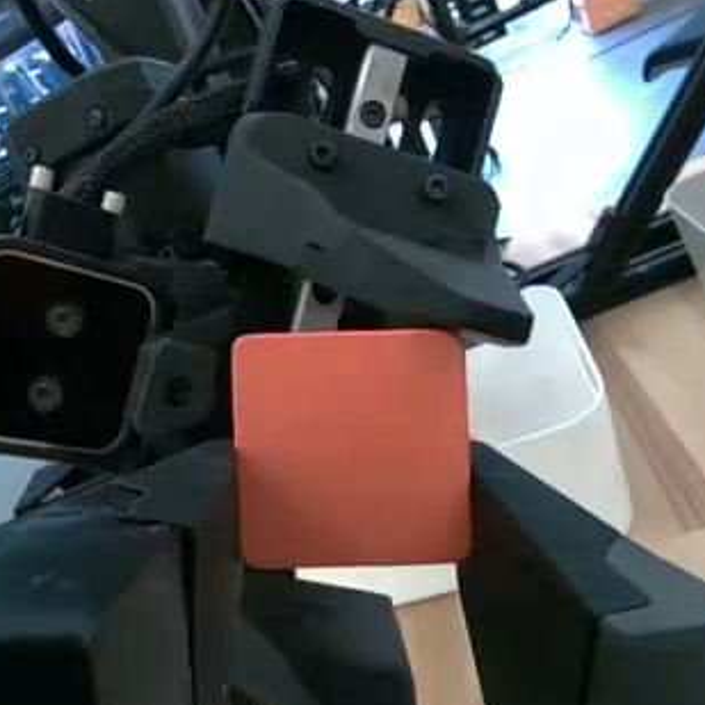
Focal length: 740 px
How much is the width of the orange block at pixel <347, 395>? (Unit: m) About 0.029 metres
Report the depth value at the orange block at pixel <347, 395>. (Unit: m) About 0.095 metres
